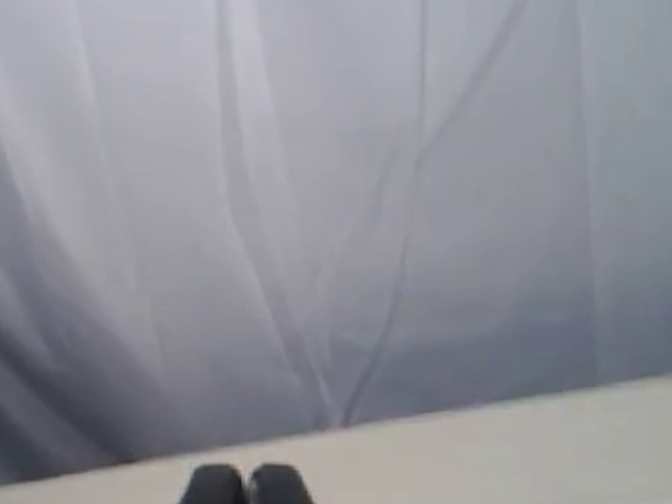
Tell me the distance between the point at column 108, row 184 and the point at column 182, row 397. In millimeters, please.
208 millimeters
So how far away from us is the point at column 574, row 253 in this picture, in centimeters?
83.9 centimeters
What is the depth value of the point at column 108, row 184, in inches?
30.6 inches
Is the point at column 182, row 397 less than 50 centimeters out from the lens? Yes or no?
No
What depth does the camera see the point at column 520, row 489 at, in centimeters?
61.6 centimeters
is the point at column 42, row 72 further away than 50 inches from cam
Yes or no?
No
